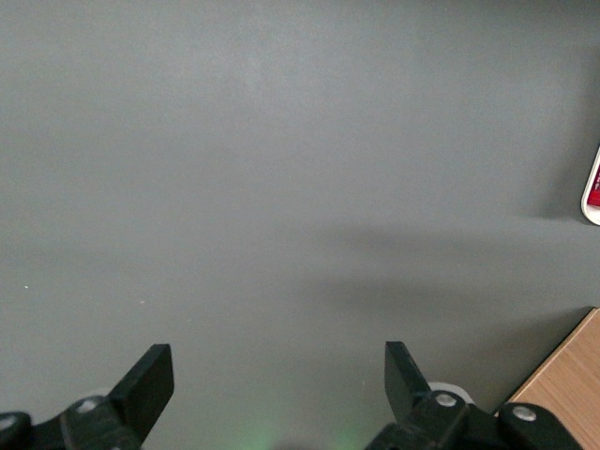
The camera's distance to pixel [369, 156] comes out to fifty centimetres.
The camera's distance to pixel [439, 315] comes out to fifty-six centimetres.
Relative to the camera, pixel [278, 169] sits at a depth of fifty-two centimetres.
From where the picture was taken, pixel [375, 197] is about fifty-two centimetres away.
